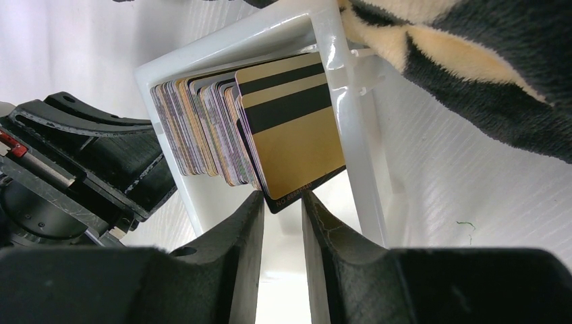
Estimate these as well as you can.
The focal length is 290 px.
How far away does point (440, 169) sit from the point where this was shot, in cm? 18.2 cm
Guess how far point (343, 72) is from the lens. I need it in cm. 11.6 cm
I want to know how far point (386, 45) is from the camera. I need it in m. 0.110 m
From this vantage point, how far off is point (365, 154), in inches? 4.9 in
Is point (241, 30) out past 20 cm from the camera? No
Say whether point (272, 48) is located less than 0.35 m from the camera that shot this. Yes
